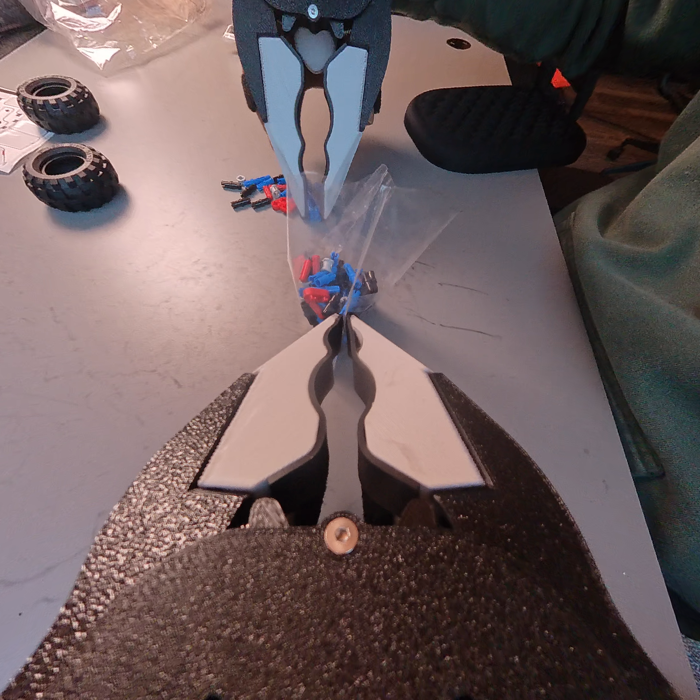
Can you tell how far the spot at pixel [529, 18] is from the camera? 25.0 cm.
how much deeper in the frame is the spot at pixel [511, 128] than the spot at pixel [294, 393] 20.1 cm.
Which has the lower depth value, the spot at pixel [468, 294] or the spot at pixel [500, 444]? The spot at pixel [500, 444].
